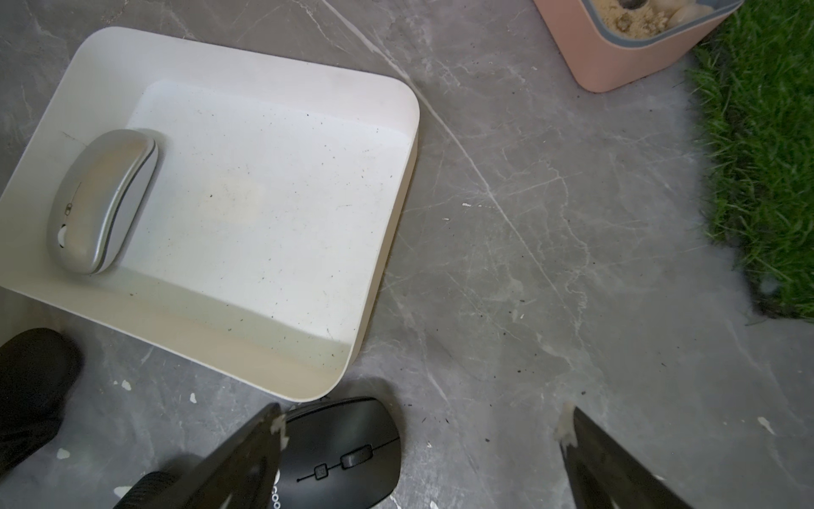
Prompt: Vertical offset of the black mouse near 340,458 w.r.t. gripper axis, tool frame.
A. down by 0.079 meters B. up by 0.079 meters
Response: A. down by 0.079 meters

Prompt: Vertical offset of the silver mouse near 106,181 w.r.t. gripper axis, tool frame.
A. down by 0.038 meters B. up by 0.038 meters
Response: B. up by 0.038 meters

Prompt: Gripper needs to go left or right to reach the silver mouse near 106,181?
A. left B. right
Response: A. left

Prompt: How far must I push the gripper forward so the fingertips line up with the black mouse near 340,458?
A. 0.033 meters B. 0.058 meters
Response: A. 0.033 meters

Prompt: What is the depth gap between the gripper fingertips and the silver mouse near 106,181, along the approach direction only?
A. 0.074 meters B. 0.650 meters C. 0.153 meters D. 0.315 meters
Response: C. 0.153 meters

Prompt: Figure out whether the black mouse near 340,458 lies left or right of the hand.
A. left B. right
Response: A. left

